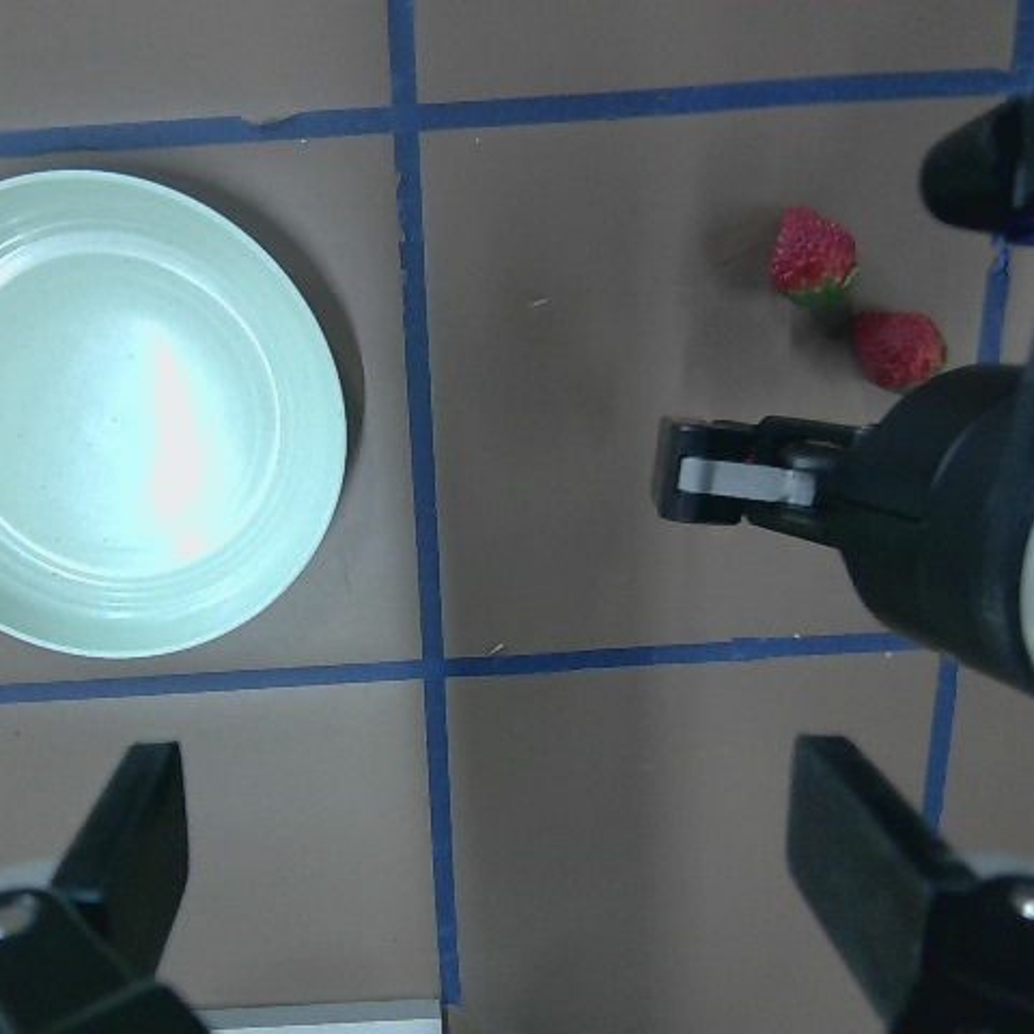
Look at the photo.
> Set down on a tray, which would leave more free space on it, the plate near (91, 386) or the strawberry near (815, 270)?
the strawberry
> Which half, bottom or top, does the strawberry near (815, 270) occupy after the frame is given a three-quarter turn anticlockwise?
bottom
> Should a planner that only sees the right half of the picture be able to grasp the plate near (91, 386)?
no
